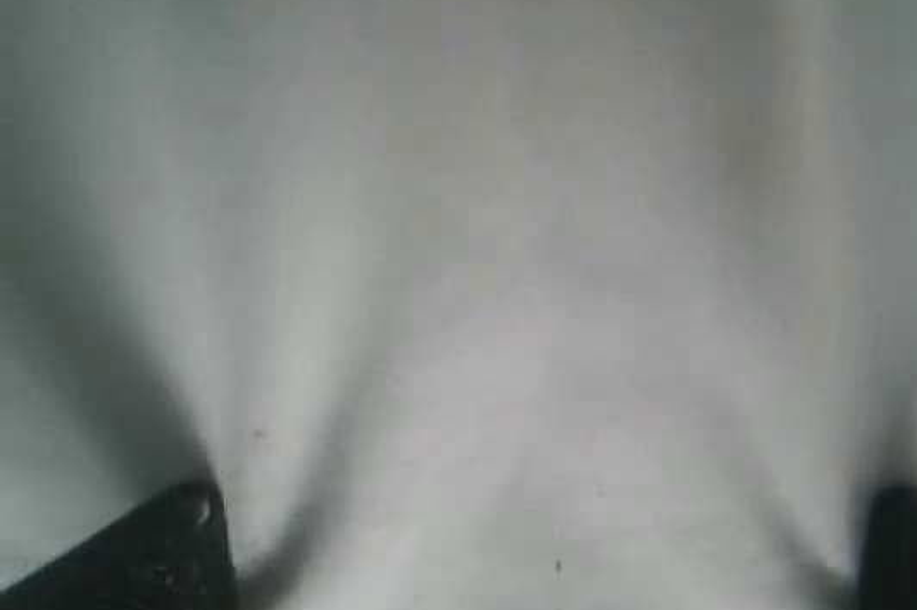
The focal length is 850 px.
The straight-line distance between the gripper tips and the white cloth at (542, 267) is 4.0 cm.
